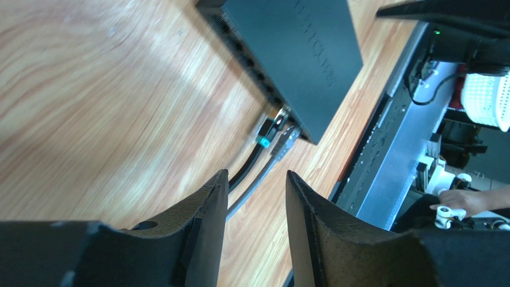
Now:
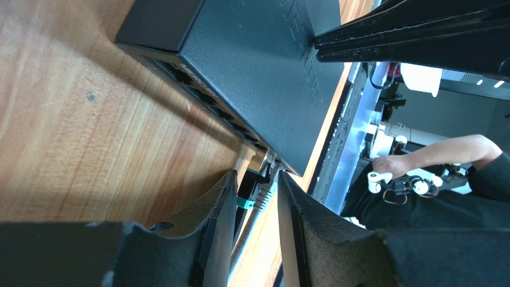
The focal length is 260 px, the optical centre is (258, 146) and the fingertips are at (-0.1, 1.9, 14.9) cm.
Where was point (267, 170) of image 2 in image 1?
[281, 121]
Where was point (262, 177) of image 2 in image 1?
[276, 124]
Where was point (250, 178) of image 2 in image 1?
[268, 123]
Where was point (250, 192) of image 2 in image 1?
[266, 131]
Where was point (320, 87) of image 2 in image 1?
[331, 71]
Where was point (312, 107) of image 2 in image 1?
[325, 83]
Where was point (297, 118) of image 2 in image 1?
[309, 84]
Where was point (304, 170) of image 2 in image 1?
[316, 138]
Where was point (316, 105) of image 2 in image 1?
[331, 84]
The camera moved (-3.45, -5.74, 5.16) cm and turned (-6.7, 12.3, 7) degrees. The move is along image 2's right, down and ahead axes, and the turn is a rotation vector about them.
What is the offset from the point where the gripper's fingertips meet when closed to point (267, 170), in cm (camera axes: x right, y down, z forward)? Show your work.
In image 1: (281, 121)
Lens distortion: small
With the camera's turn undone = (281, 121) rotated by (6.7, -12.3, -7) degrees = (220, 90)
Parallax in y = 90 - 170 = -80 px
Pixels from centre = 90 - 146 = -56 px
Depth = (focal length * move down - pixels from centre * move ahead) / parallax = (260 * (-5.74) - (-56) * 5.16) / (-80) = (-1492.4 - (-288.96)) / (-80) = -1203.44 / (-80) = 15.0 cm
Right of the camera = (x - centre x) * depth / focal length = (267 - 258) * 15.0 / 260 = 0.5 cm
Down from the camera = (y - centre y) * depth / focal length = (170 - 146) * 15.0 / 260 = 1.4 cm
From the fingertips = (right, down, depth) - fingertips = (0.5, 1.4, 15.0) - (-0.1, 1.9, 14.9) = (0.6, -0.5, 0.1) cm
Between the fingers? yes
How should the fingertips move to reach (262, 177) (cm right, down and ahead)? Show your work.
In image 1: (276, 124)
Lens distortion: small
With the camera's turn undone = (276, 124) rotated by (6.7, -12.3, -7) degrees = (215, 94)
Parallax in y = 94 - 177 = -83 px
Pixels from centre = 94 - 146 = -52 px
Depth = (focal length * move down - pixels from centre * move ahead) / parallax = (260 * (-5.74) - (-52) * 5.16) / (-83) = (-1492.4 - (-268.32)) / (-83) = -1224.08 / (-83) = 14.7 cm
Right of the camera = (x - centre x) * depth / focal length = (262 - 258) * 14.7 / 260 = 0.2 cm
Down from the camera = (y - centre y) * depth / focal length = (177 - 146) * 14.7 / 260 = 1.8 cm
From the fingertips = (right, down, depth) - fingertips = (0.2, 1.8, 14.7) - (-0.1, 1.9, 14.9) = (0.3, -0.1, -0.2) cm
Between the fingers? yes
